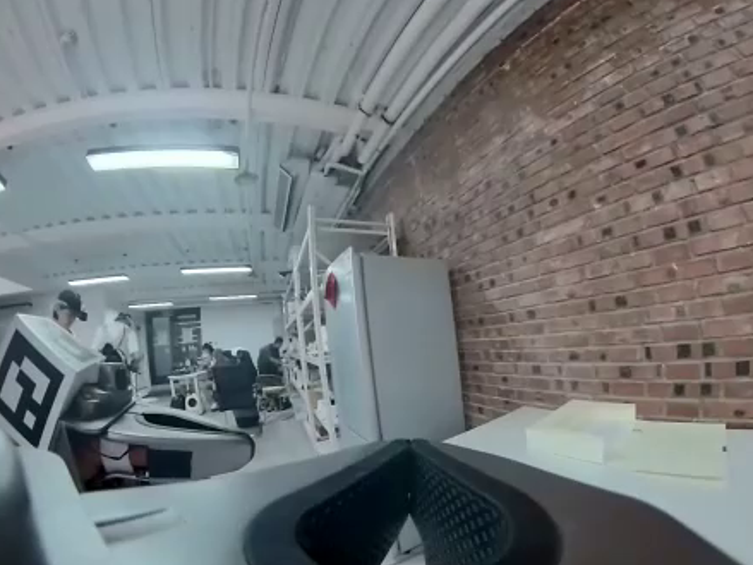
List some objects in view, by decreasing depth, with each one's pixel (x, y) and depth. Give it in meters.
1. black office chair: [234, 383], 2.888 m
2. white metal shelf: [302, 299], 2.338 m
3. white refrigerator: [390, 321], 1.155 m
4. pale yellow box: [578, 430], 0.701 m

